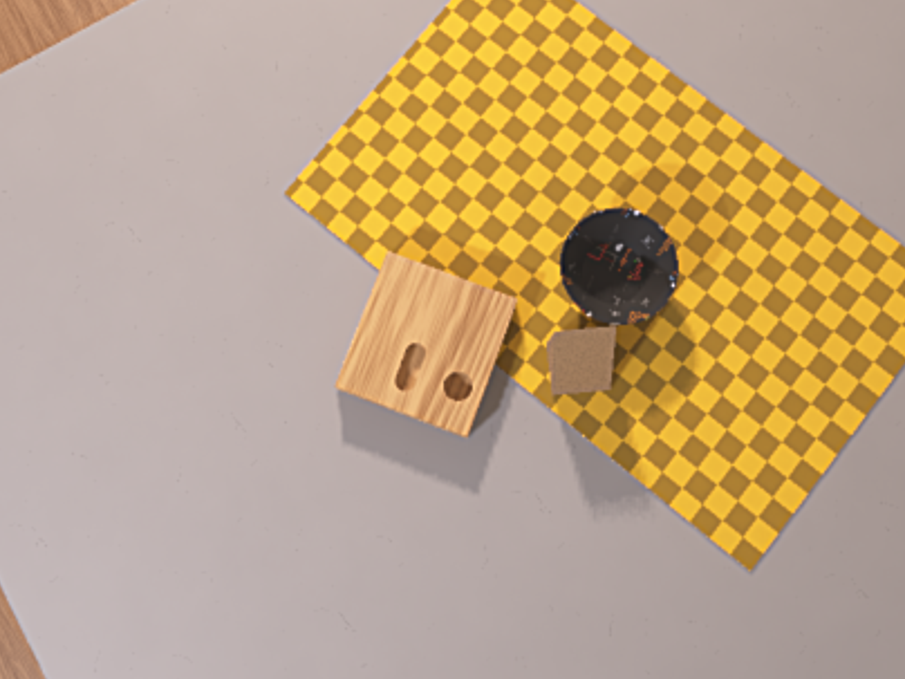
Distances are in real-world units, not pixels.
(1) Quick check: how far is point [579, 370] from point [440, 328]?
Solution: 4.6 inches
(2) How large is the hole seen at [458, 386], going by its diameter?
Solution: 0.9 inches
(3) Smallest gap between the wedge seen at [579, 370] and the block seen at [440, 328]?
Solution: 1.4 inches
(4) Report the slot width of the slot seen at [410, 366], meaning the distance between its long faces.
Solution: 0.7 inches
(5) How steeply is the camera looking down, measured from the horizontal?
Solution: 82 degrees
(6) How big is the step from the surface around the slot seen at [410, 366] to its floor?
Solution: 0.5 inches
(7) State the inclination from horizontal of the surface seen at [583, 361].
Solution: 59 degrees
